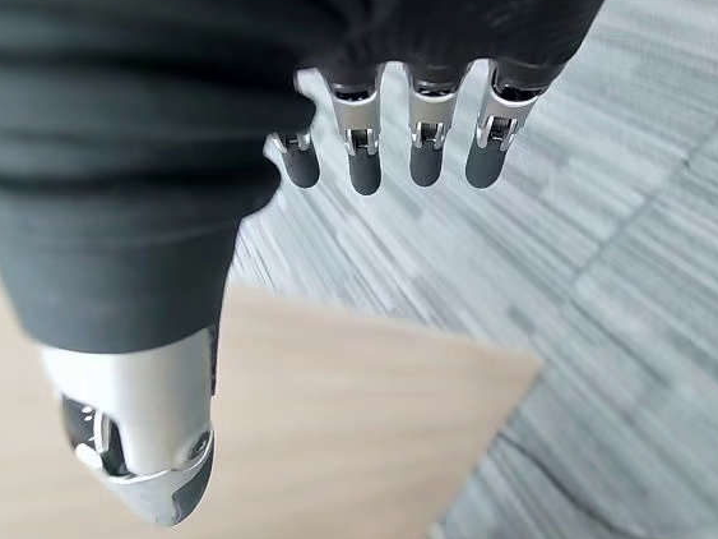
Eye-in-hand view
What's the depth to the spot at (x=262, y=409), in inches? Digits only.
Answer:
11.9
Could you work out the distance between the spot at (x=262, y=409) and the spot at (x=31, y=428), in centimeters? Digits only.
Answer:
14.1
